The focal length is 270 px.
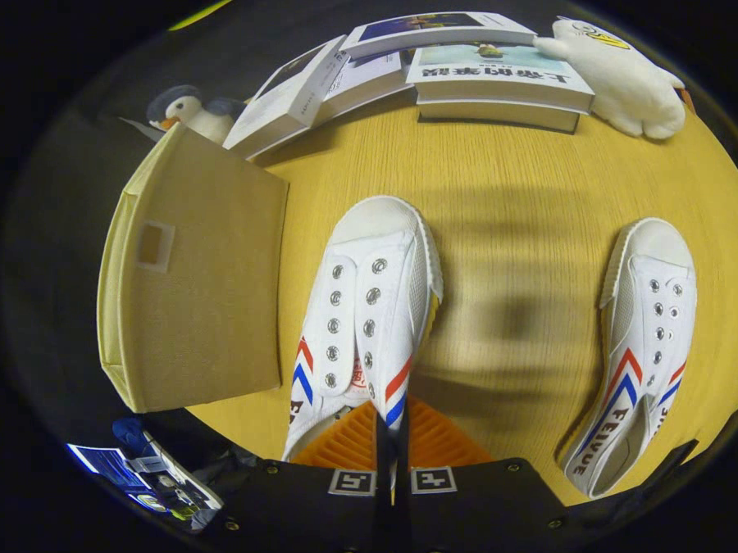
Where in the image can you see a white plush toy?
(627, 73)

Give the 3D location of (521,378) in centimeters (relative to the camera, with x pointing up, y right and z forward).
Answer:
(-9.2, 11.9, 17.2)

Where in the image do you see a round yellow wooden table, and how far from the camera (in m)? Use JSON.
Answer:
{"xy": [517, 200], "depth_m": 0.194}

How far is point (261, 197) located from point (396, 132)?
0.166m

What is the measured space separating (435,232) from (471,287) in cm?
6.3

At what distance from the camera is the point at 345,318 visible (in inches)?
5.74

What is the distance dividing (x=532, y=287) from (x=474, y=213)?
8.6 centimetres

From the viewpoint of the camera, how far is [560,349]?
0.534 feet

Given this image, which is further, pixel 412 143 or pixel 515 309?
pixel 412 143

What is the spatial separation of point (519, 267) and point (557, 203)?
7.5 cm

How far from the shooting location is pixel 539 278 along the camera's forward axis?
179 millimetres

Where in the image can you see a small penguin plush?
(189, 110)

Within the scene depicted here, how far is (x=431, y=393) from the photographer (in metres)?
0.201

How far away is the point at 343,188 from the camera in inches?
10.65

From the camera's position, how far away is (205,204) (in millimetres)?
199

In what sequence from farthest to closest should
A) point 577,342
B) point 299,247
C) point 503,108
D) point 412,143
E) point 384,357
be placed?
point 299,247 > point 412,143 > point 503,108 > point 577,342 > point 384,357

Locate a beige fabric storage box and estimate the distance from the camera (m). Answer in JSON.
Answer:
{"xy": [197, 315], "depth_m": 0.185}

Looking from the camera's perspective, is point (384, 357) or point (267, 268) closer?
point (384, 357)

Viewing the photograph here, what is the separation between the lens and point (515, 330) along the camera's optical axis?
0.182 meters

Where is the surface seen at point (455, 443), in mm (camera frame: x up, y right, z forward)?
(-76, 33, 83)

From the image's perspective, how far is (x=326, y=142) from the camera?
0.295m
